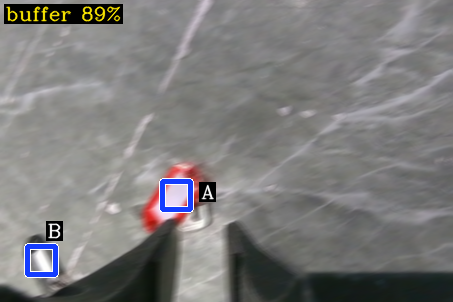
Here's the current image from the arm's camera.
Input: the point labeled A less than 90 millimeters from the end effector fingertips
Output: Yes
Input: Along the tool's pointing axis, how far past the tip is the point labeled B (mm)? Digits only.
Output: 35
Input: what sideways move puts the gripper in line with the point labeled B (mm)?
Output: 124 to the left
